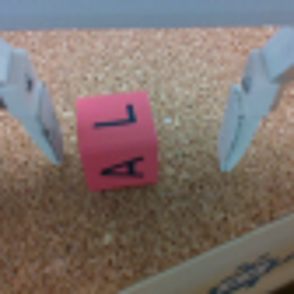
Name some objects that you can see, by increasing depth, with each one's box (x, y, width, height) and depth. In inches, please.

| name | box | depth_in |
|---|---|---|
| pink letter cube | [77, 91, 81, 101] | 6.5 |
| beige box | [119, 217, 175, 77] | 9.4 |

